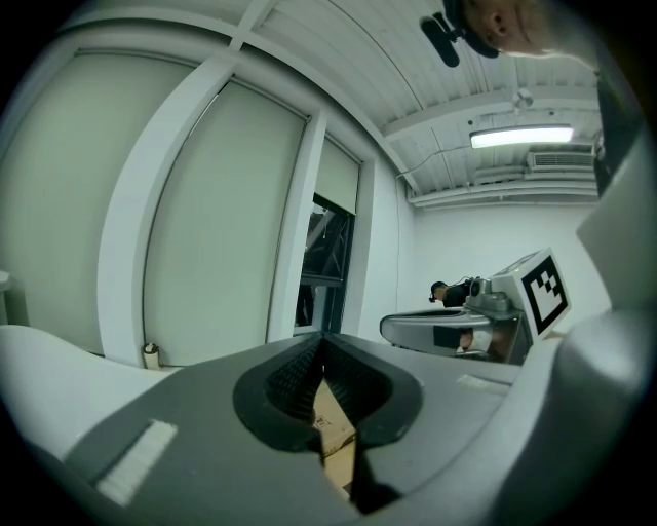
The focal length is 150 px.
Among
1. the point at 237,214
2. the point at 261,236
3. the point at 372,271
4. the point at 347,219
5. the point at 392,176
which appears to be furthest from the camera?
the point at 392,176

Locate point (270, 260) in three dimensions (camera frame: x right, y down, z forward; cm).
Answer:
(-40.3, -0.1, 106.3)

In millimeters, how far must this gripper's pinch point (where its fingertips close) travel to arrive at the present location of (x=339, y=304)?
1657

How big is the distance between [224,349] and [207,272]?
52.2cm

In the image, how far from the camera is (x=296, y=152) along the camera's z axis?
1.172 m

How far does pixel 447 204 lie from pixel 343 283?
7.977ft

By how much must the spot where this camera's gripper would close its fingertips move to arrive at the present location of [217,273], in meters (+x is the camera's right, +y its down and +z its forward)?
(-0.678, 0.027, 0.717)

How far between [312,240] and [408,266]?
1.733 meters

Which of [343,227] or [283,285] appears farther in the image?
[343,227]

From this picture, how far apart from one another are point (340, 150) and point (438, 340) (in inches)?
78.09

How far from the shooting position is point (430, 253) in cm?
244.6

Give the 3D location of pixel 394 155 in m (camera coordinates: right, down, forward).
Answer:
(0.887, -1.383, 1.716)

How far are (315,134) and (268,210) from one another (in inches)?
29.98

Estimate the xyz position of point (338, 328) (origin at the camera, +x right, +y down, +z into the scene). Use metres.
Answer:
(0.124, 0.762, 1.657)

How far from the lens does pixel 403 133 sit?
1339mm

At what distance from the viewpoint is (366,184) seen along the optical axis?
171.5 cm

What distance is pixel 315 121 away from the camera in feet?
3.657

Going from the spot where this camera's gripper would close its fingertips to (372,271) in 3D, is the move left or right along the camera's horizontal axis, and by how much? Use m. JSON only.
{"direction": "right", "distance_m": 0.467}

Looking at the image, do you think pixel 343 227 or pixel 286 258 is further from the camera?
pixel 343 227

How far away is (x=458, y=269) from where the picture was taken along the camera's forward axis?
2.111 meters

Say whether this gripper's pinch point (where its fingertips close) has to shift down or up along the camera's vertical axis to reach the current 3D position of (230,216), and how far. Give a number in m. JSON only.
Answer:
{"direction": "up", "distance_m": 0.335}

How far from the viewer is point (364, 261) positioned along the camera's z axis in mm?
1580

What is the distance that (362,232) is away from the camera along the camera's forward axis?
1654 mm

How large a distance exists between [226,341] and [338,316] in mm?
1153

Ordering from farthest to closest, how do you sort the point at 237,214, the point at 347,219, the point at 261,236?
the point at 347,219
the point at 261,236
the point at 237,214

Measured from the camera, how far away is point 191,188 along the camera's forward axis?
0.694 m

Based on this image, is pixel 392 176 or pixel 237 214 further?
pixel 392 176
